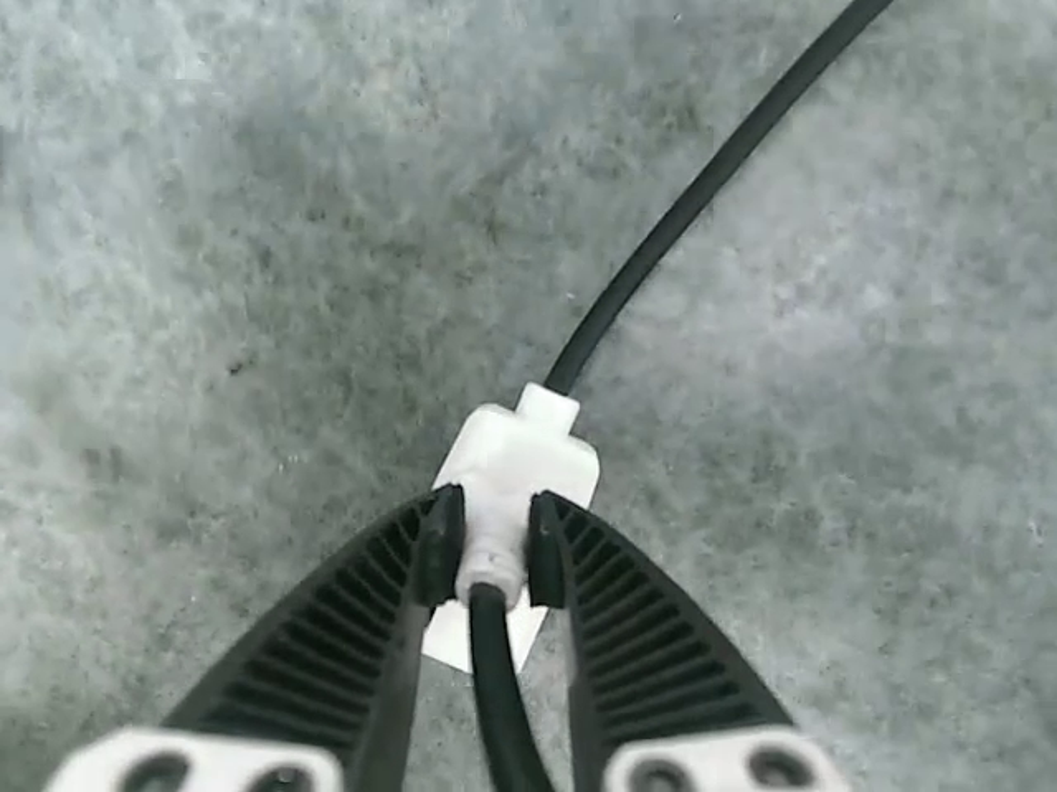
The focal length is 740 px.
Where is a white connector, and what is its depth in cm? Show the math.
Position in the image: (507, 457)
Opposite edges: (444, 661), (553, 391)
Size in the image = √((553 − 444)² + (661 − 391)²) = 291 px
Actual size ≈ 5.1 cm
Distance = focal length × actual size ÷ size in the image = 740 × 5.1 ÷ 291 = 13.0 cm
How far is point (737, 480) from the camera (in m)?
0.14
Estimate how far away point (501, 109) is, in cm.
13.3
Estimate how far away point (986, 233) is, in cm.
13.4
